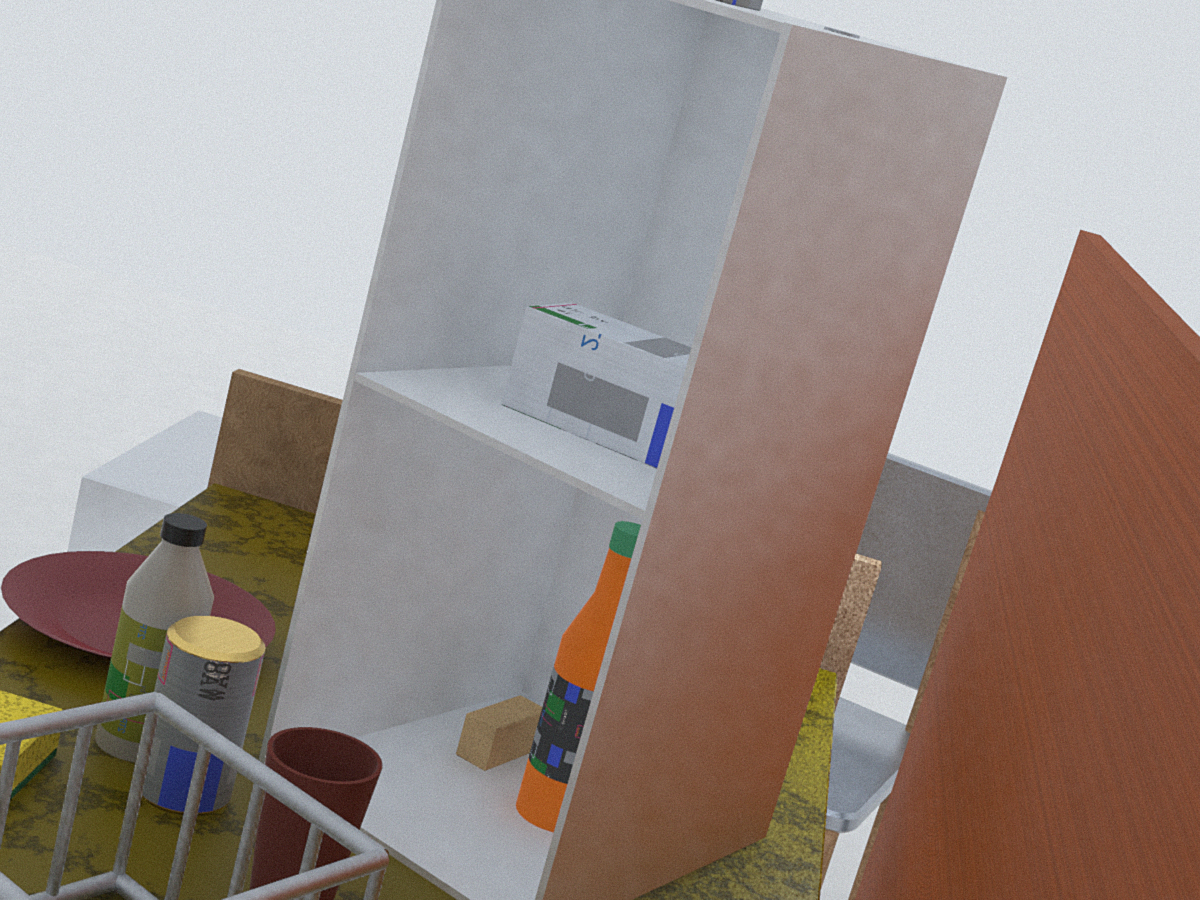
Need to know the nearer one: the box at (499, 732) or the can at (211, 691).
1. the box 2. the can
2
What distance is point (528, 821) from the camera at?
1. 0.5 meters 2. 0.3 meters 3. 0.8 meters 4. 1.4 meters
4
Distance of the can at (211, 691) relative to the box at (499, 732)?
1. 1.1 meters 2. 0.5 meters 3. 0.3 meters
3
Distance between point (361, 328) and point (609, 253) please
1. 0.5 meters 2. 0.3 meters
2
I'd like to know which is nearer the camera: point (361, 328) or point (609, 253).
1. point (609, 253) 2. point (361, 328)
2
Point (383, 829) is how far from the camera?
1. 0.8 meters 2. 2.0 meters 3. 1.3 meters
3
